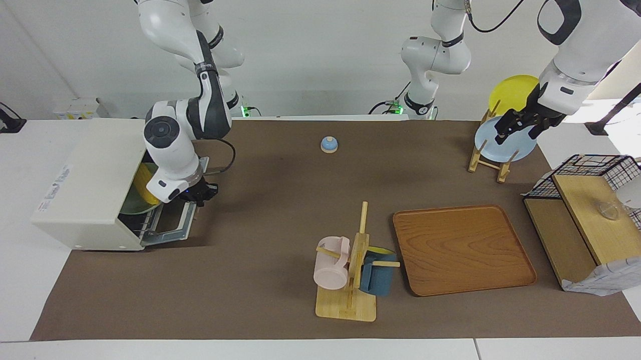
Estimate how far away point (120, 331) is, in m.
0.787
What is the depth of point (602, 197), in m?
0.863
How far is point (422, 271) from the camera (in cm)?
88.3
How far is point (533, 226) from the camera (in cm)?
98.0
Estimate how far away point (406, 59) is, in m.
1.176
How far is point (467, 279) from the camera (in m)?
0.874
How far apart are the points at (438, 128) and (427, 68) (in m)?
0.236
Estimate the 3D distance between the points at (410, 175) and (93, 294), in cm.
102.4
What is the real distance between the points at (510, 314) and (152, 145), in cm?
97.2
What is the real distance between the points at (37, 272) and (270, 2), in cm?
137.3
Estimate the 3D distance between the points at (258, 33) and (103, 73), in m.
0.922
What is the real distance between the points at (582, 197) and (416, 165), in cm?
47.1
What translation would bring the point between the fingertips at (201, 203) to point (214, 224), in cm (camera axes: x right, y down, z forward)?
2.8, 6.7, 3.4
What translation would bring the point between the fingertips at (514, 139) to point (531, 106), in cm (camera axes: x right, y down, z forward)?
-3.2, -5.4, -10.8
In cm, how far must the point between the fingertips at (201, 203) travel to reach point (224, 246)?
14.7
